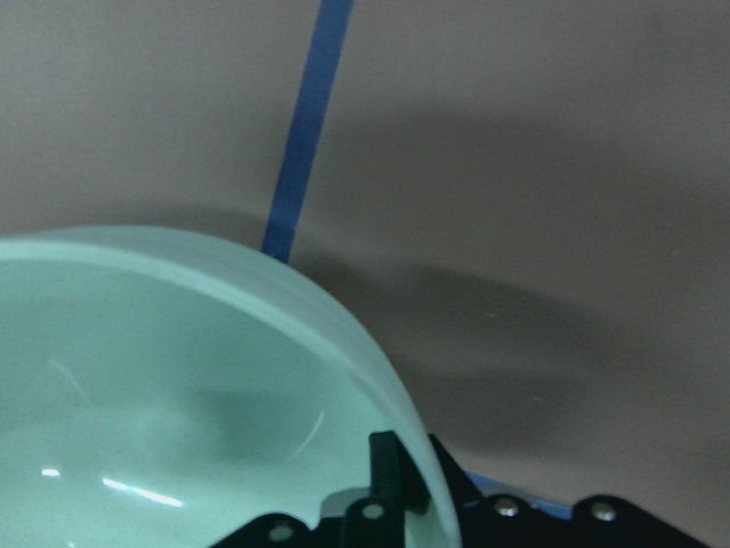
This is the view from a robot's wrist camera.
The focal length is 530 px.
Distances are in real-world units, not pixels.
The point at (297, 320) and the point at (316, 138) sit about 5.6 centimetres from each other.
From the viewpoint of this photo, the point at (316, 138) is 16.3 centimetres away.
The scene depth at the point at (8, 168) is 17.8 centimetres.
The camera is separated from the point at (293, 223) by 16.9 centimetres.
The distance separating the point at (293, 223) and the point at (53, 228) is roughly 8.5 centimetres.
